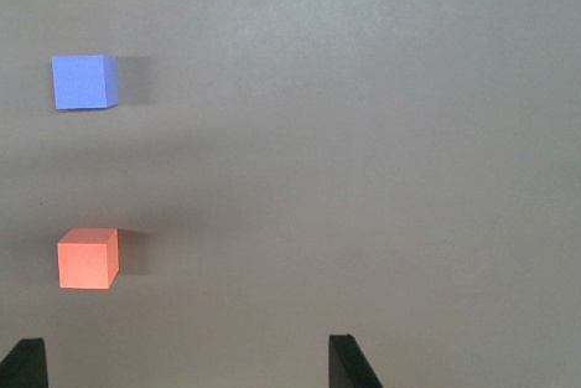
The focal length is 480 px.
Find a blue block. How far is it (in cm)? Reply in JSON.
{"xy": [86, 79], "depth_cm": 54.5}
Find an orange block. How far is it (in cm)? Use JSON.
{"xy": [86, 251], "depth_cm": 60.0}
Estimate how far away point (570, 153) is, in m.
0.61
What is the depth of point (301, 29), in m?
0.59
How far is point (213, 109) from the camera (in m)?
0.61
